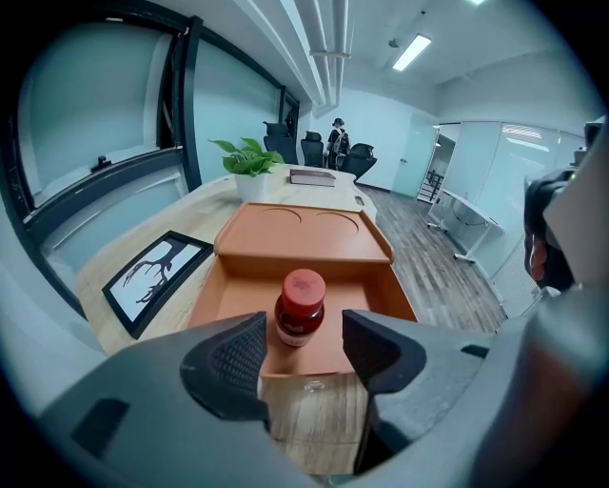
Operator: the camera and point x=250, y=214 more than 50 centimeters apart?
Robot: no
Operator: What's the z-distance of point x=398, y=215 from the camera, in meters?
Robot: 2.456 meters
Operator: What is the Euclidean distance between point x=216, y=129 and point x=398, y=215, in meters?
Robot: 2.979 meters
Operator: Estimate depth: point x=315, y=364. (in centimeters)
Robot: 12.9 centimeters
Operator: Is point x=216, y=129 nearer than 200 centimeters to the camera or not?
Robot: yes
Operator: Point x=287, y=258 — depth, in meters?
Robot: 0.174 meters
